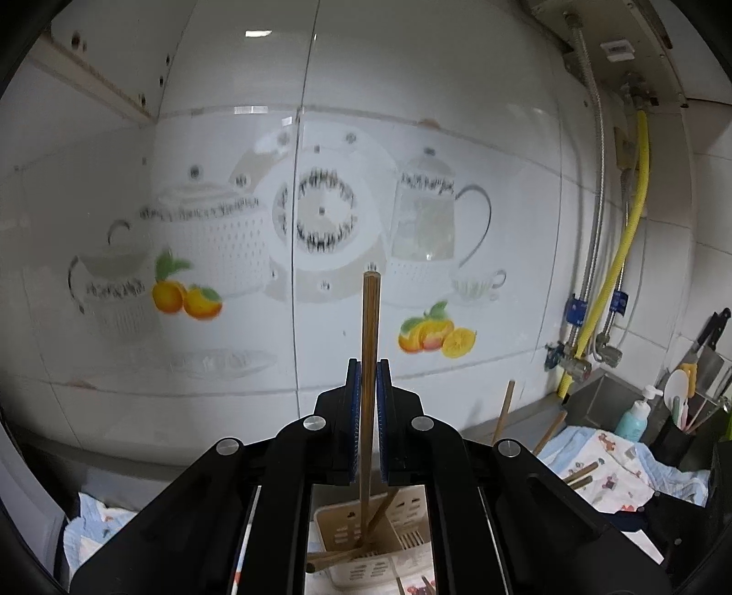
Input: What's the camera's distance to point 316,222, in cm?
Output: 21.6 centimeters
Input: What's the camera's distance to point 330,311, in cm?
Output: 24.2 centimeters
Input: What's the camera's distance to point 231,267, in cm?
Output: 20.4 centimeters
